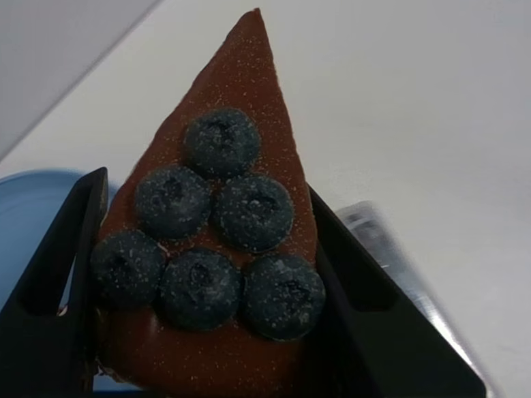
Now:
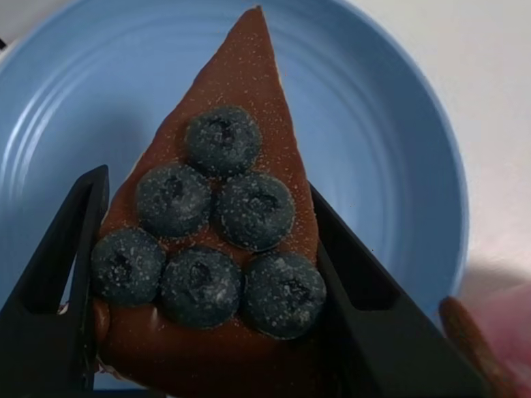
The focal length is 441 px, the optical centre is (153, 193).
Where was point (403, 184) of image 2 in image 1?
hidden
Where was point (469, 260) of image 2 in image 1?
hidden
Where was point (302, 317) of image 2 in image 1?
on the gripper
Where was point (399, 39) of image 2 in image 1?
hidden
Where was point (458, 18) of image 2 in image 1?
hidden
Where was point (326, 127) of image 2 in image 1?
hidden
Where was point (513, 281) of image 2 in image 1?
hidden
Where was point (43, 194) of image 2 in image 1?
out of view
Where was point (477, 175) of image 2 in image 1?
hidden
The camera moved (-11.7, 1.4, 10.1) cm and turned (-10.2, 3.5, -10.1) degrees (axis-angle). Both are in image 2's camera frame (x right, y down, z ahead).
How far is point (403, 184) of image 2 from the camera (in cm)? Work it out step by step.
Same point in image 1: hidden, so can't triangulate
Depth by eye ≈ 18.1 cm
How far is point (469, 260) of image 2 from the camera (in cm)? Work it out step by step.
Same point in image 1: hidden, so can't triangulate
Depth by eye ≈ 18.4 cm
